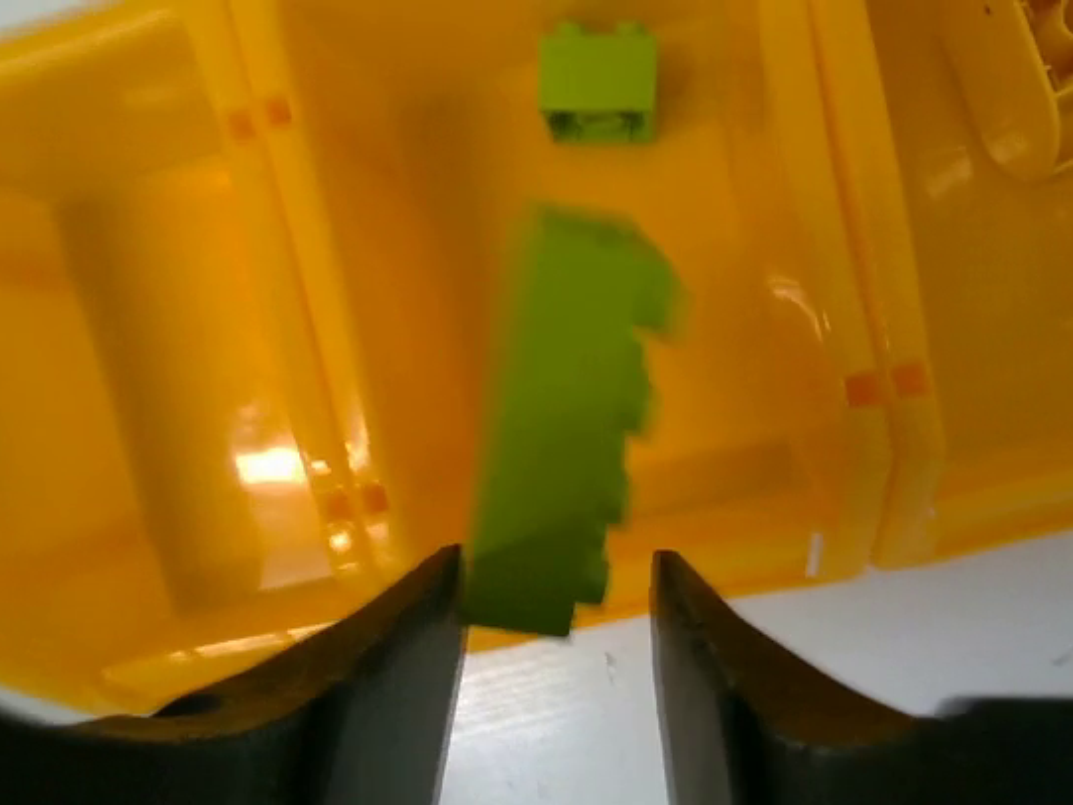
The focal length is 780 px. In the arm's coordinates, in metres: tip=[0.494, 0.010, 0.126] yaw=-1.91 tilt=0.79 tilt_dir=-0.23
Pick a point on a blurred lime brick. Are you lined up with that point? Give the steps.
Blurred lime brick: pixel (566, 425)
Where the gripper would land if lowered straight down: (557, 568)
Offset right in the picture ≈ 0.003 m
Offset up in the picture ≈ 0.028 m
Picture right, in the arm's axes = (cos(yaw), sin(yaw)) = (cos(-1.91), sin(-1.91)) = (-0.333, -0.943)
Picture up, in the arm's axes = (-sin(yaw), cos(yaw)) = (0.943, -0.333)
Move = offset right × picture right + offset up × picture up = 0.003 × (-0.333, -0.943) + 0.028 × (0.943, -0.333) = (0.025, -0.012) m
Goal = tip + move = (0.494, 0.010) + (0.025, -0.012) = (0.519, -0.002) m
Distance to move = √(0.025² + (-0.012)²) = 0.028 m
Lined up (within 0.02 m)? 0.028 ≥ 0.02, so no
